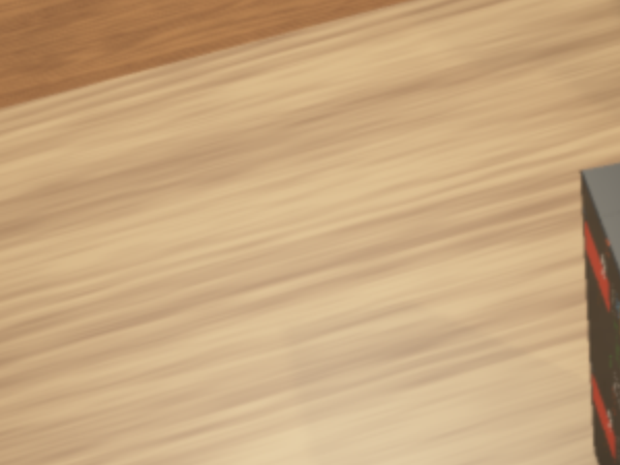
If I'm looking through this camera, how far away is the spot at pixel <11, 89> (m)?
It's roughly 2.66 m from the lens.
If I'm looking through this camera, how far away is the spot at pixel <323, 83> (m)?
It's roughly 1.34 m from the lens.
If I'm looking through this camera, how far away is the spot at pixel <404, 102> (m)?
It's roughly 1.32 m from the lens.
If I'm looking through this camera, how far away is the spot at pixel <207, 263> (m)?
It's roughly 1.24 m from the lens.
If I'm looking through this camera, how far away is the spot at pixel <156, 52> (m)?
It's roughly 2.68 m from the lens.
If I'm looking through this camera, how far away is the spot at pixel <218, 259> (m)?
It's roughly 1.24 m from the lens.
